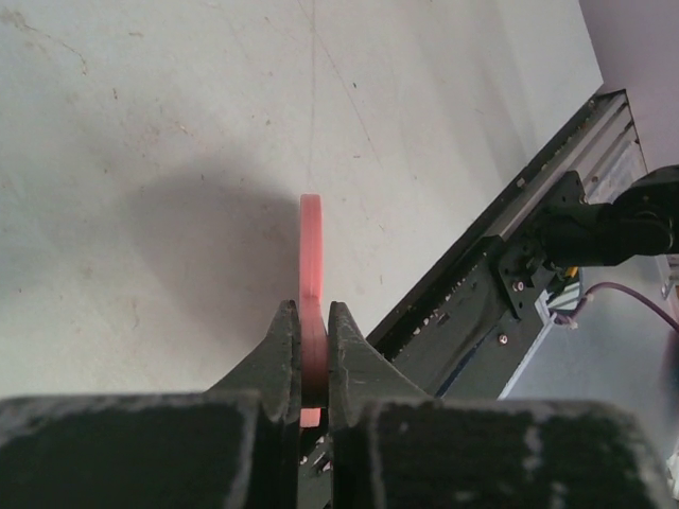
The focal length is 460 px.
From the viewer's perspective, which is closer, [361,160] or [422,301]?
[361,160]

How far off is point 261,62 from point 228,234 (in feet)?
0.383

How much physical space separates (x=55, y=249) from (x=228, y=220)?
9.4 cm

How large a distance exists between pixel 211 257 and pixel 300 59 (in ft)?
0.499

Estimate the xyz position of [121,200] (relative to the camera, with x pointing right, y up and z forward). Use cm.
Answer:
(-11.7, 2.9, 23.9)

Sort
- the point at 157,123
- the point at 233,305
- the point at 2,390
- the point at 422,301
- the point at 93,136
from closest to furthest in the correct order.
the point at 2,390, the point at 93,136, the point at 157,123, the point at 233,305, the point at 422,301

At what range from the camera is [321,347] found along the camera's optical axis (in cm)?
10.3

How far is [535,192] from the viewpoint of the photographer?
1.616 feet

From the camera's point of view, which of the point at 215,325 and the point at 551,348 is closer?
the point at 215,325

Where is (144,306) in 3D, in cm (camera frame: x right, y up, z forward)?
(-10.6, -2.9, 24.4)

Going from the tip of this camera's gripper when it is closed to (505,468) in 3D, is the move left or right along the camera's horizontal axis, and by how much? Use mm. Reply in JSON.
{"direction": "right", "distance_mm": 18}

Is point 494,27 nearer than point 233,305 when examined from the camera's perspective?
No

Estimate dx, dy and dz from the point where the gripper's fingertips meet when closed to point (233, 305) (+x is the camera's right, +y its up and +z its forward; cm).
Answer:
(-5.9, -1.3, 12.7)

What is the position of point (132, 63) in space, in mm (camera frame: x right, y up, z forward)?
(-114, 105, 245)

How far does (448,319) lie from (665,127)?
499 millimetres

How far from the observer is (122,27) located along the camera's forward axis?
24.3 centimetres

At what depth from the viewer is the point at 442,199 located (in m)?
0.401

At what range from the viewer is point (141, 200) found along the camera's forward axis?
0.246 m

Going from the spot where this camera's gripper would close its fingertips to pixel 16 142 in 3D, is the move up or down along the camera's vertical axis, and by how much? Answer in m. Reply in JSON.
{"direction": "up", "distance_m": 0.072}

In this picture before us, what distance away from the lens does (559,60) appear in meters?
0.541

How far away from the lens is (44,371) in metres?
0.214

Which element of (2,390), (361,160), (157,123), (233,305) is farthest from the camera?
(361,160)

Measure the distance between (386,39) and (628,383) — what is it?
54.5 centimetres

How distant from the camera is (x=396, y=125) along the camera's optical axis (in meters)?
0.370

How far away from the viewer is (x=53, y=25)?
22.3 cm

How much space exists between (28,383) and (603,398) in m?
0.603

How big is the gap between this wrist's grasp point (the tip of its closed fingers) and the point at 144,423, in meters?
0.117
